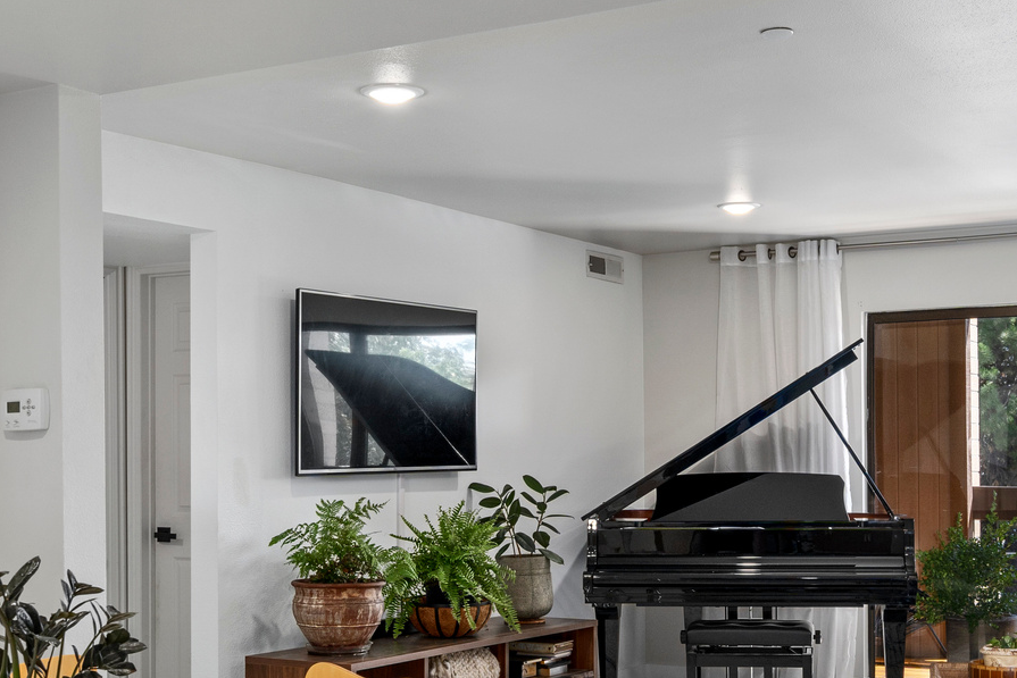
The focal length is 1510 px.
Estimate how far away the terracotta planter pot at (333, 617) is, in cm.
545.7
